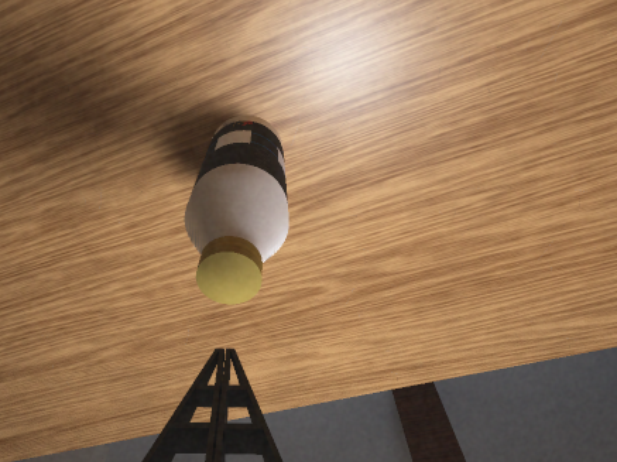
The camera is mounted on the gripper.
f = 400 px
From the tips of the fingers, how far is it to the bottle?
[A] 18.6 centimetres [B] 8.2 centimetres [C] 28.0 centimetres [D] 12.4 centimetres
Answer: [B] 8.2 centimetres
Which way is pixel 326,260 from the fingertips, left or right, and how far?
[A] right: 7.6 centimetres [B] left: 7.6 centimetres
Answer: [A] right: 7.6 centimetres
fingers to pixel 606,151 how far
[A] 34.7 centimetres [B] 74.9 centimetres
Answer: [A] 34.7 centimetres
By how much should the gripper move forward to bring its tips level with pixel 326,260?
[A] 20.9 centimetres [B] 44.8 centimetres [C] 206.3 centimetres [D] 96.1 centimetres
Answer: [A] 20.9 centimetres
